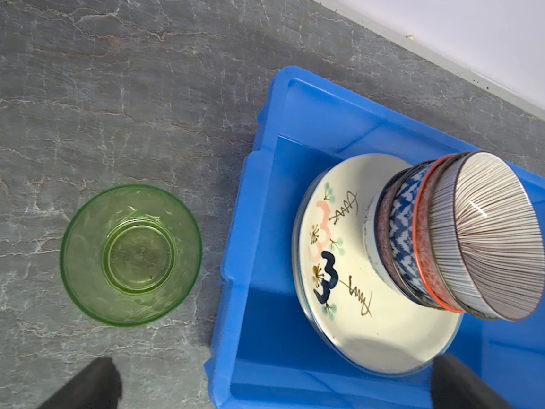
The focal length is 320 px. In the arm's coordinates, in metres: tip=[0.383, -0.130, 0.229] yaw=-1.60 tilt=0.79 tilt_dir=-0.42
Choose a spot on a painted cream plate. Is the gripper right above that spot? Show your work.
Painted cream plate: at (386, 333)
Going straight down, the gripper lands at: (178, 315)
Error right in the image ≈ 0.194 m
Error up in the image ≈ -0.020 m
Image right, in the arm's axes = (cos(yaw), sin(yaw)) = (cos(-1.60), sin(-1.60)) = (-0.029, -1.000)
Image up, in the arm's axes = (-sin(yaw), cos(yaw)) = (1.000, -0.029)
Move = error right * image right + error up * image up = 0.194 * (-0.029, -1.000) + (-0.020) * (1.000, -0.029) = (-0.026, -0.193) m
Target = tip + move = (0.383, -0.130) + (-0.026, -0.193) = (0.357, -0.323) m
Distance to move = sqrt((-0.026)^2 + (-0.193)^2) = 0.195 m
Lined up (within 0.02 m)? 0.195 >= 0.02, so no
